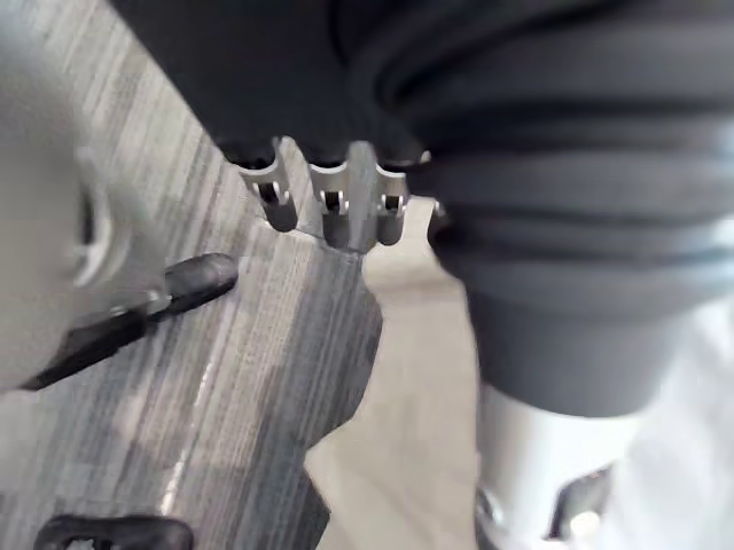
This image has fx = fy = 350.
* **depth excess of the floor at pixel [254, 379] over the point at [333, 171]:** 38.6 centimeters.
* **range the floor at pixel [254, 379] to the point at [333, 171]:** 46.3 centimeters.
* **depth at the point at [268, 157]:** 12.5 centimeters.
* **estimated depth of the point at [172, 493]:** 48.9 centimeters.
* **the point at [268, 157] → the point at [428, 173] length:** 8.4 centimeters.
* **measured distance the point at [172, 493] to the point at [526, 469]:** 58.3 centimeters.
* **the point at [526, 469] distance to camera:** 7.2 centimeters.
